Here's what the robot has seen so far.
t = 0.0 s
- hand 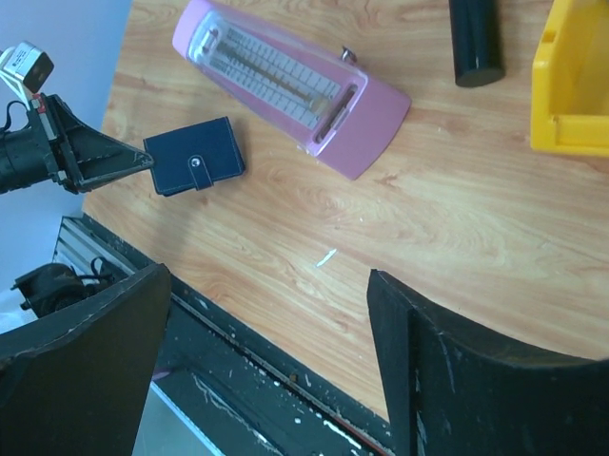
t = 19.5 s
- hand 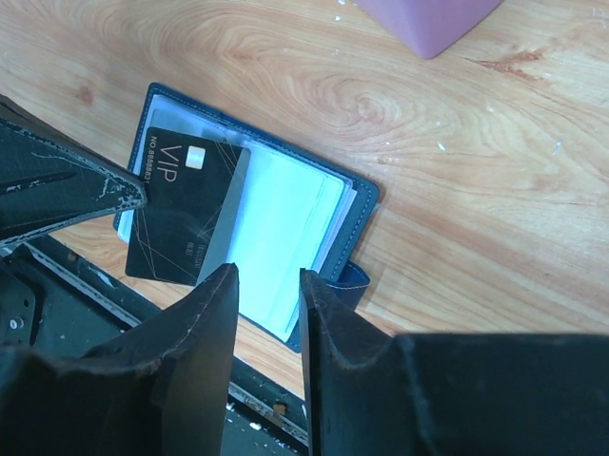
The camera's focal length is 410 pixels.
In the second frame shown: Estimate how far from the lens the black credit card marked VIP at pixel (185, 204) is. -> The distance from the camera to the black credit card marked VIP at pixel (185, 204) comes out to 213 mm.
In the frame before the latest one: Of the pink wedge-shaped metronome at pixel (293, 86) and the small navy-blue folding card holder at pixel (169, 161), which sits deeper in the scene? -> Given the pink wedge-shaped metronome at pixel (293, 86) and the small navy-blue folding card holder at pixel (169, 161), the farther one from the lens is the small navy-blue folding card holder.
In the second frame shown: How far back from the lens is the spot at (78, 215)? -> The depth of the spot at (78, 215) is 191 mm.
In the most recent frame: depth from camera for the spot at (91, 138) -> The image puts the spot at (91, 138) at a depth of 279 mm.
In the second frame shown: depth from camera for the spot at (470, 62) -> The range from the camera to the spot at (470, 62) is 183 mm.
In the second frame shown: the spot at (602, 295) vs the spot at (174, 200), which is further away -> Comparing the spot at (602, 295) with the spot at (174, 200), the object at greater depth is the spot at (174, 200).
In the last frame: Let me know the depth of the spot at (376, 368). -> From the lens, the spot at (376, 368) is about 42 mm away.
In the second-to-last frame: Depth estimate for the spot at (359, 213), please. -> The spot at (359, 213) has a depth from the camera of 398 mm.
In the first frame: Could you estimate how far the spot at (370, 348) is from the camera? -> The estimated depth of the spot at (370, 348) from the camera is 379 mm.
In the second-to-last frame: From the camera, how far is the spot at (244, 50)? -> From where the picture was taken, the spot at (244, 50) is about 269 mm away.
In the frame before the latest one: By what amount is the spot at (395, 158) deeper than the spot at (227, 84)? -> The distance from the camera to the spot at (395, 158) exceeds that to the spot at (227, 84) by 104 mm.
